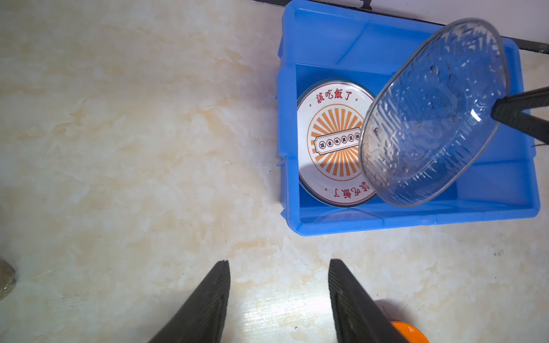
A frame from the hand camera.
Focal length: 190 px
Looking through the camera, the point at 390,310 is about 31 cm away.
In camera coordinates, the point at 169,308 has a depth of 25 cm.
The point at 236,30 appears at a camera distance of 30 cm.
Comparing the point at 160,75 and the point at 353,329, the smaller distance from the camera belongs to the point at 353,329.
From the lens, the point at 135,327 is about 24 cm away.
